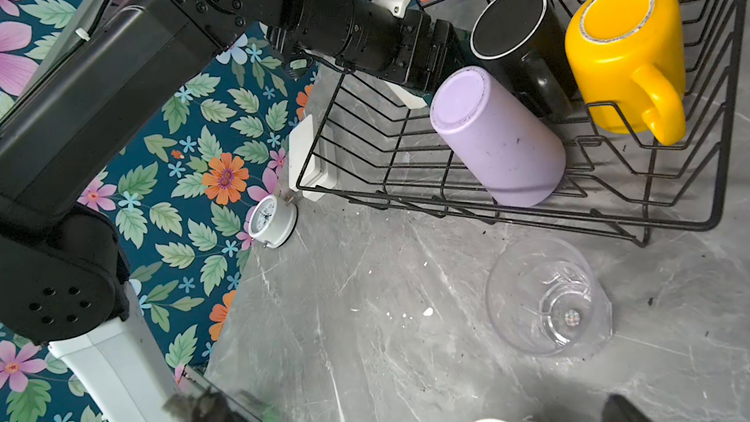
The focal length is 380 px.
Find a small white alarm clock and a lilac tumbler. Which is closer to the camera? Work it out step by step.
Small white alarm clock: pixel (274, 217), depth ≈ 67.6 cm
Lilac tumbler: pixel (507, 147), depth ≈ 32.1 cm
Comparison: 32.1 < 67.6
Answer: lilac tumbler
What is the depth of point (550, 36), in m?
0.342
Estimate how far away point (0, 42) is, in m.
0.575
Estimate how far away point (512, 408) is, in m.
0.349
